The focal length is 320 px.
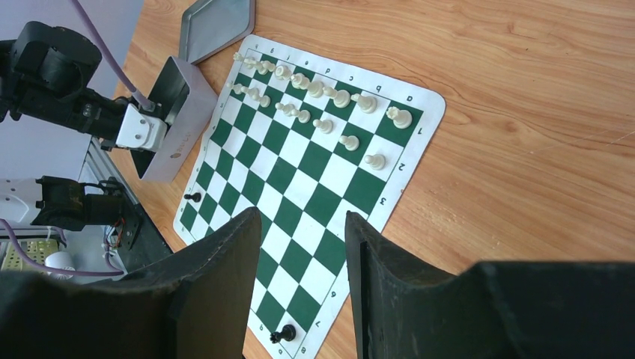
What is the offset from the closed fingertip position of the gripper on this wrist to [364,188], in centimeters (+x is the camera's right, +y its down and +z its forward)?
(5.6, -0.7, 17.6)

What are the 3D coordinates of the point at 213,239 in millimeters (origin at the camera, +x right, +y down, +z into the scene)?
(-33, 20, 106)

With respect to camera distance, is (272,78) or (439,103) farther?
(272,78)

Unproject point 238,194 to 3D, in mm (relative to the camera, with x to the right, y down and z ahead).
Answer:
(-105, 24, 445)

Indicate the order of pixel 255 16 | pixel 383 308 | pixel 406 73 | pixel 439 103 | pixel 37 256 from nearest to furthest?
pixel 383 308
pixel 439 103
pixel 406 73
pixel 255 16
pixel 37 256

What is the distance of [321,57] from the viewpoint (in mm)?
382

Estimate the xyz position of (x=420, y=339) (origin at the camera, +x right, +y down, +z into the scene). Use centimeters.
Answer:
(1.7, 2.6, 5.2)

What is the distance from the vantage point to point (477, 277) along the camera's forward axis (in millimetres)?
34

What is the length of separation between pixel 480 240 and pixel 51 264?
3.111 feet

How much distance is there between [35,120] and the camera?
2.490 ft

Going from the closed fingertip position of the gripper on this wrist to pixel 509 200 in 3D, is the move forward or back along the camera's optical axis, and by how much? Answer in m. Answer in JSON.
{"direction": "forward", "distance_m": 0.097}

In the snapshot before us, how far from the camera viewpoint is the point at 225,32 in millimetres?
516

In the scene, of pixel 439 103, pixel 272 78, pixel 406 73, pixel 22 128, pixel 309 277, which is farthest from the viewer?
pixel 22 128

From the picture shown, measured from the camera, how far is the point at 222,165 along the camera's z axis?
0.476 metres

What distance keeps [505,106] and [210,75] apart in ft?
1.449

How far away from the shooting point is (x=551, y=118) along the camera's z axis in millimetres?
236

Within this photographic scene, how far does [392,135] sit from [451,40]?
99 millimetres

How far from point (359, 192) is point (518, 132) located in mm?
148

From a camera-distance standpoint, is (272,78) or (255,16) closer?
(272,78)

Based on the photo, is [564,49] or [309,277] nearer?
[564,49]

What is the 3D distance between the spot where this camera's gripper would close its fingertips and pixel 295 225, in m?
0.230

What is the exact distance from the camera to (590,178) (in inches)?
8.62

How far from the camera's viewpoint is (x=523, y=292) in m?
0.032

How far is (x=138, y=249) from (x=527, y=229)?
626 millimetres

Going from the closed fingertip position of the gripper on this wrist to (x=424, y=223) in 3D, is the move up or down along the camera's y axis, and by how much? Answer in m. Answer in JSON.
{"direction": "down", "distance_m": 0.023}

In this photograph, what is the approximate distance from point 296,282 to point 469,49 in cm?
29.1

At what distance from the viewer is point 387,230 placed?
0.306m
